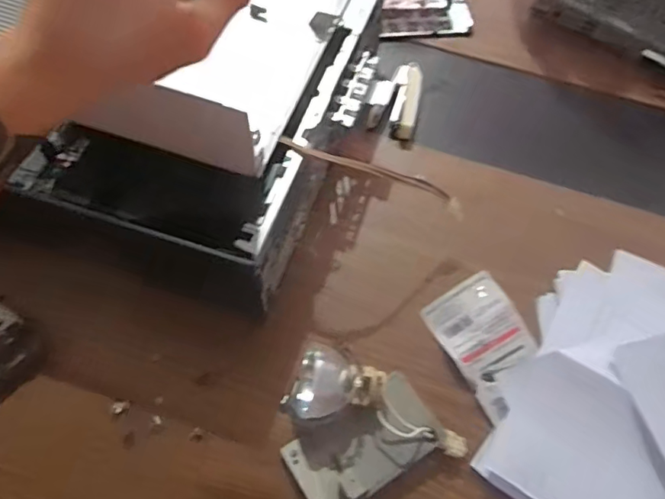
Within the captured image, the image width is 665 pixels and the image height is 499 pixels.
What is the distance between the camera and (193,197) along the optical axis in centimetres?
46.1

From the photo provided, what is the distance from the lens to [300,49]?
457 millimetres

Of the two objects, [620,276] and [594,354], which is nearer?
[594,354]

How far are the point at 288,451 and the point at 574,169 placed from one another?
48.1 cm

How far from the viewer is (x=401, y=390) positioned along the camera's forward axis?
418 mm

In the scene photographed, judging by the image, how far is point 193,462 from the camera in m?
0.400

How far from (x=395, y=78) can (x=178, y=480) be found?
0.432m

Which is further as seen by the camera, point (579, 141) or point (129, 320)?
point (579, 141)

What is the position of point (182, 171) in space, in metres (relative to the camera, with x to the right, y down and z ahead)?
(-0.126, -0.066, 0.457)

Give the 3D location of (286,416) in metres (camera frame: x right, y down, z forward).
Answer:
(-0.035, 0.129, 0.414)

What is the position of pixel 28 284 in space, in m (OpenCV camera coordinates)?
(-0.260, 0.031, 0.464)

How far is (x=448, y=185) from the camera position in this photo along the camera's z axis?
0.539 metres

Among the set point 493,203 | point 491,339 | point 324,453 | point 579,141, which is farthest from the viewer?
point 579,141

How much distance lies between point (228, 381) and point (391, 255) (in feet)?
0.588

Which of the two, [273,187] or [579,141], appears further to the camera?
[579,141]

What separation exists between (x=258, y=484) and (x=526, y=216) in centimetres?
35.7

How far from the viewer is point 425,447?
0.391 metres

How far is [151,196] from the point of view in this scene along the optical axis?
1.482 ft

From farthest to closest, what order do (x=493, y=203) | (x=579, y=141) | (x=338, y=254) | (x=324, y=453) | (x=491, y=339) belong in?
(x=579, y=141)
(x=493, y=203)
(x=338, y=254)
(x=491, y=339)
(x=324, y=453)

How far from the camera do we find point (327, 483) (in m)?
0.382

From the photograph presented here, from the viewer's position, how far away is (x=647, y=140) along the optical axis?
1.979 ft

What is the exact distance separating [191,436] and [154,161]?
0.222 meters

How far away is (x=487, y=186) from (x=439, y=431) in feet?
0.848
